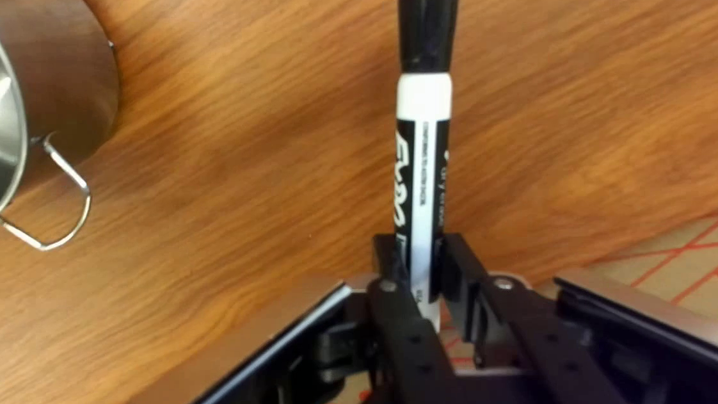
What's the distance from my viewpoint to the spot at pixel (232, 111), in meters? 0.201 m
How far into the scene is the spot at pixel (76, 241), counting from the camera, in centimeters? 22.5 cm
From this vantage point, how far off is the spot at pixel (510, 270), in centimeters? 22.7 cm
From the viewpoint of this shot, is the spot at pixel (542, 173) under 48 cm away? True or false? true
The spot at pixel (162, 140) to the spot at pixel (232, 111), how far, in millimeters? 35 mm
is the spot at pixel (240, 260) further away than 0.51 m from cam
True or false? false
